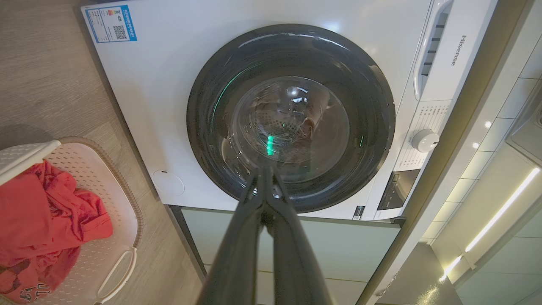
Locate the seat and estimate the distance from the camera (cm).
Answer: Not in this picture
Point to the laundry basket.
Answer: [101, 253]
